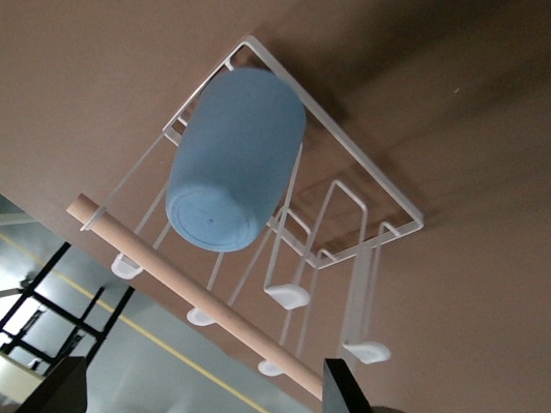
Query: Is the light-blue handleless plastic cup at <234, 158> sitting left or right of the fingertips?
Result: right
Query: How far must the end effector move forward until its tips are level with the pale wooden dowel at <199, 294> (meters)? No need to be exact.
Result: approx. 0.08 m
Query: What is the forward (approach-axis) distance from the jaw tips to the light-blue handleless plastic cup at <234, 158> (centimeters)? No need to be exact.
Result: approx. 6 cm
